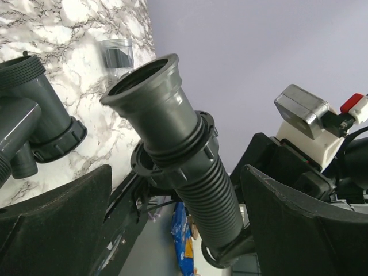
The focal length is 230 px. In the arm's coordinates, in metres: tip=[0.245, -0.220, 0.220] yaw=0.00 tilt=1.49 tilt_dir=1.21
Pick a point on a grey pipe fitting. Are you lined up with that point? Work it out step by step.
Grey pipe fitting: at (29, 109)
Where the gripper would land if it went straight down: (176, 169)
Offset right in the image: about 0.016 m (measured parallel to the ground, though from here the point appears left of the landing spot)
Offset up in the image: about 0.069 m
Image right, in the arm's axes = (cos(yaw), sin(yaw)) = (cos(0.00), sin(0.00)) = (1.000, 0.000)
Image up, in the arm's axes = (-sin(yaw), cos(yaw)) = (0.000, 1.000)
Move = offset right * image right + offset up * image up = 0.016 * (1.000, 0.000) + 0.069 * (0.000, 1.000) = (0.016, 0.069) m
Target = tip + move = (0.245, -0.220) + (0.016, 0.069) = (0.261, -0.151) m
Length of the move = sqrt(0.016^2 + 0.069^2) = 0.071 m
Lined up (within 0.02 m)? 0.071 >= 0.02, so no
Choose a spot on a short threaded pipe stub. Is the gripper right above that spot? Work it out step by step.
Short threaded pipe stub: at (118, 54)
Where the gripper would land if it went straight down: (176, 169)
Offset right in the image: about 0.174 m (measured parallel to the ground, though from here the point appears left of the landing spot)
Offset up in the image: about 0.264 m
Image right, in the arm's axes = (cos(yaw), sin(yaw)) = (cos(0.00), sin(0.00)) = (1.000, 0.000)
Image up, in the arm's axes = (-sin(yaw), cos(yaw)) = (0.000, 1.000)
Move = offset right * image right + offset up * image up = 0.174 * (1.000, 0.000) + 0.264 * (0.000, 1.000) = (0.174, 0.264) m
Target = tip + move = (0.245, -0.220) + (0.174, 0.264) = (0.419, 0.044) m
Length of the move = sqrt(0.174^2 + 0.264^2) = 0.316 m
Lined up (within 0.02 m)? 0.316 >= 0.02, so no
